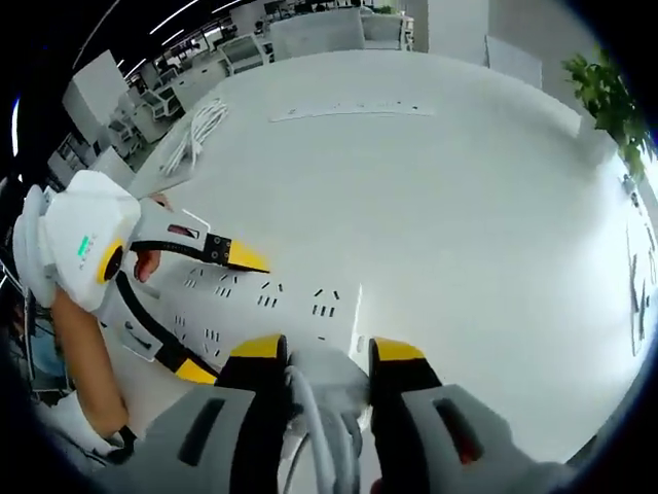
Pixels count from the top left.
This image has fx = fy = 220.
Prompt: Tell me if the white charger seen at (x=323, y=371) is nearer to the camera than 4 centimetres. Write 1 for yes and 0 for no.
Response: 0

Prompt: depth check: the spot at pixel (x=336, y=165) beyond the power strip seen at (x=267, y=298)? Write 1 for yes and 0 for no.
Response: 1

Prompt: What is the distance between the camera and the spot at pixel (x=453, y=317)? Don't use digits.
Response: Sixteen centimetres

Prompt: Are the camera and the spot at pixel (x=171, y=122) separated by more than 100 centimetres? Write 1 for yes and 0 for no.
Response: 1

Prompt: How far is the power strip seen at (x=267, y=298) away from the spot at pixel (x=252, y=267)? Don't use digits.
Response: Four centimetres

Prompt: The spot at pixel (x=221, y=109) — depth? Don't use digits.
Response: Thirty-nine centimetres

